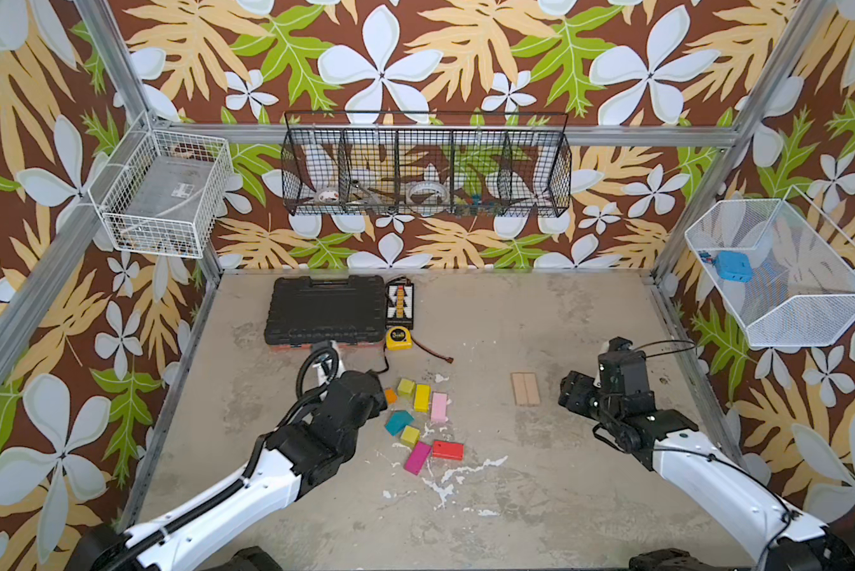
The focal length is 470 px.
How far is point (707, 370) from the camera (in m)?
1.082
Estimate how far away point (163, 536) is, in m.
0.443
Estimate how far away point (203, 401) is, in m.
0.996
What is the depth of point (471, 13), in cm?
78.5
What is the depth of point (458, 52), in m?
0.836
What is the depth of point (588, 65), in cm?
86.2
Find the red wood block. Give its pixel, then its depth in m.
(450, 451), 0.920 m
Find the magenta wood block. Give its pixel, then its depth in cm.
(415, 461), 90.4 cm
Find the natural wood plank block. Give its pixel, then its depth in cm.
(526, 390), 99.0 cm
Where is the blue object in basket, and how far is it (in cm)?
(735, 267), 87.4 cm
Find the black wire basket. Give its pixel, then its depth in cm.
(346, 162), 98.2 cm
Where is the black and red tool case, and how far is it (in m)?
(304, 313), 1.098 m
